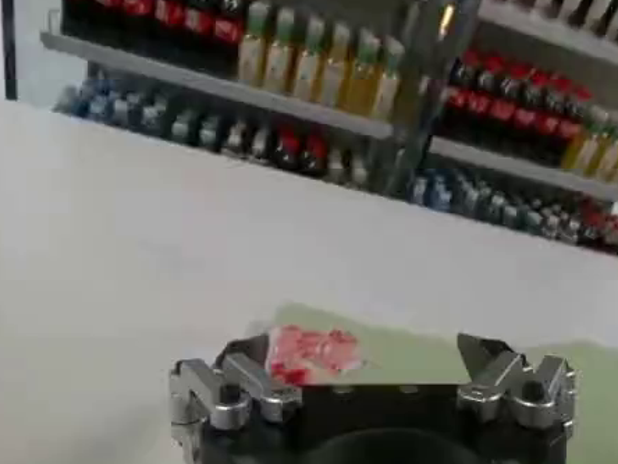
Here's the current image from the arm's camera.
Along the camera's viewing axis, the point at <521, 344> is 36 centimetres out.
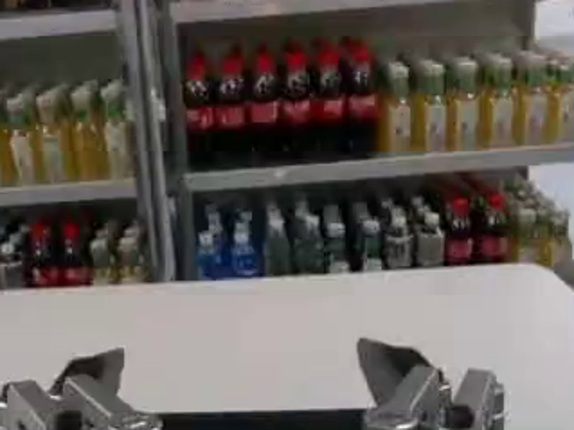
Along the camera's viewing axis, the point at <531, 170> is 183 centimetres out.
